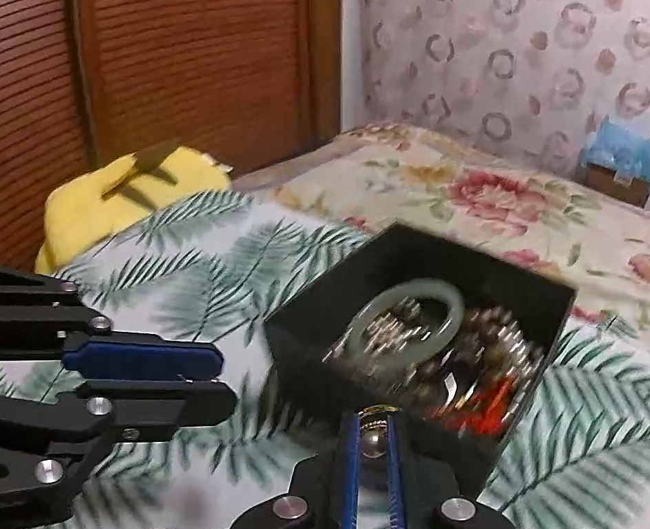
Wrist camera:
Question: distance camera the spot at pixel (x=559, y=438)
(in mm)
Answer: Depth: 196 millimeters.

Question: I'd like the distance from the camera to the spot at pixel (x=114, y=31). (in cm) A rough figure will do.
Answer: It's about 75 centimeters away.

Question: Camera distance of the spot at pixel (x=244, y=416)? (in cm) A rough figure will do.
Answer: About 23 centimeters from the camera.

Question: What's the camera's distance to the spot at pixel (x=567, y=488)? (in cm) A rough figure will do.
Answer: Roughly 17 centimeters from the viewpoint.

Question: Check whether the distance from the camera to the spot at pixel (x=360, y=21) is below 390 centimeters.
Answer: Yes.

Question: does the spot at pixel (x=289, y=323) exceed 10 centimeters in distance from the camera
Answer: Yes.

